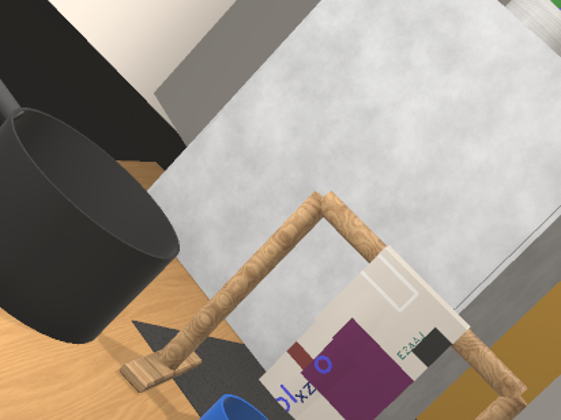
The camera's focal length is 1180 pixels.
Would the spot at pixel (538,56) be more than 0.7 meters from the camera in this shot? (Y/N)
Y.

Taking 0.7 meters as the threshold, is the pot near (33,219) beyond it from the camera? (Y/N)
Y.

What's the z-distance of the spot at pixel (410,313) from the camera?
Around 1.08 meters.

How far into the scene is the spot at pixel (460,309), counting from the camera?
Around 1.31 meters.

